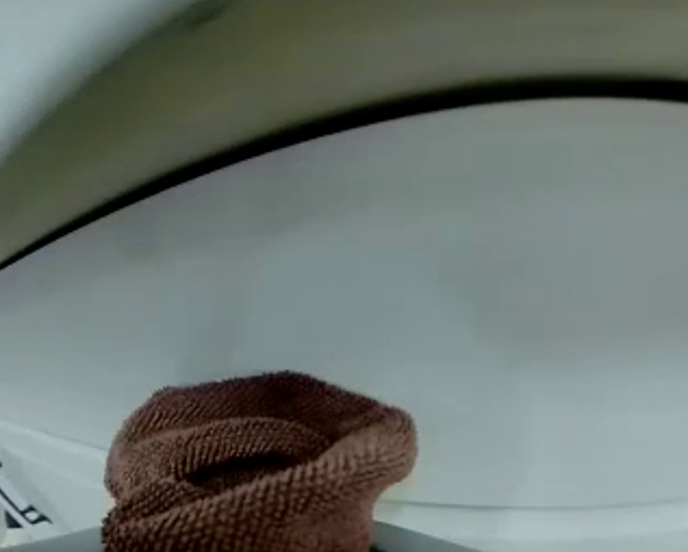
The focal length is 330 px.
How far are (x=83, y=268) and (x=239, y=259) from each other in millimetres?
49

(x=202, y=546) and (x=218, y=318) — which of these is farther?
(x=218, y=318)

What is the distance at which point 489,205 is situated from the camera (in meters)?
0.054

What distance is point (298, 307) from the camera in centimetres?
6.6

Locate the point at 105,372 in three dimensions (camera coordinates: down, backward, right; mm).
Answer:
(30, -85, -77)

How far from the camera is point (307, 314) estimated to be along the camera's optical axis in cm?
6.6

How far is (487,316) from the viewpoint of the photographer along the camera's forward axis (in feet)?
0.198

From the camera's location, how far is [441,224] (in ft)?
0.186

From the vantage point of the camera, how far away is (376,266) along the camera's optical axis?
0.200 ft

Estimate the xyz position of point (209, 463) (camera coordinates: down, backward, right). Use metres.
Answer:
(0.040, -0.058, -0.027)

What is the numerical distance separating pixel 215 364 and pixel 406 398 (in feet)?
0.151

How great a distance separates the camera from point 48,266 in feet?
0.241

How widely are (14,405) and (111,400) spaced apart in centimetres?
11.0

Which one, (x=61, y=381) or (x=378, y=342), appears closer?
(x=378, y=342)

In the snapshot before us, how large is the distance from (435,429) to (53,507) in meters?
0.357

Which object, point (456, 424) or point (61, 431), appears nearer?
point (456, 424)

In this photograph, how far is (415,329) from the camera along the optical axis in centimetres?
6.3

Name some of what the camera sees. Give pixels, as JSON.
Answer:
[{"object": "brown knitted cloth", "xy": [261, 490]}]
